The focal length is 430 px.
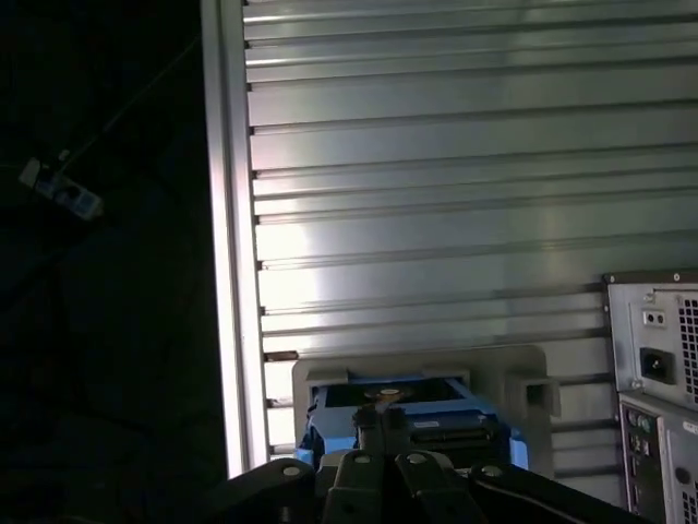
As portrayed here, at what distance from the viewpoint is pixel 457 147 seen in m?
0.381

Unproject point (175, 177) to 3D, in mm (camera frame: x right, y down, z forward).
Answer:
(-489, -253, 1208)

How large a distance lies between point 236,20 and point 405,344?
32.4 cm

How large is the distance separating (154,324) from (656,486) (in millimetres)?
1156

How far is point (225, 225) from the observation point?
0.374 metres

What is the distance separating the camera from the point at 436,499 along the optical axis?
92mm

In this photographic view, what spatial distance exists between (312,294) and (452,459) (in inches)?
7.58

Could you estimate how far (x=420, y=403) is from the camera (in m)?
0.270

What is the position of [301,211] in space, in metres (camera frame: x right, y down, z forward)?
(-0.041, -0.049, 0.376)

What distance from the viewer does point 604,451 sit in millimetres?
371

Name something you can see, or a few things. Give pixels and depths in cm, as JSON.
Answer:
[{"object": "grey holder", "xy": [513, 377], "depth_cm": 34.7}, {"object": "ribbed metal table", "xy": [437, 164], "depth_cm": 38.0}, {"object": "disk", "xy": [430, 428], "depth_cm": 22.5}]

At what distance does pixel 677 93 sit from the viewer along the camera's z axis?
386mm

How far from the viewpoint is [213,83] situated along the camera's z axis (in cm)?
37.8

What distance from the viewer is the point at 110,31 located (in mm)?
1229

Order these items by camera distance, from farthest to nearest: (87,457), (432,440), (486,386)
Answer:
(87,457), (486,386), (432,440)

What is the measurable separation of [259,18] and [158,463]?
1.184m

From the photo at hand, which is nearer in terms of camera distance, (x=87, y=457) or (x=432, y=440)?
(x=432, y=440)

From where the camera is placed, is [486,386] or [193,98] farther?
[193,98]
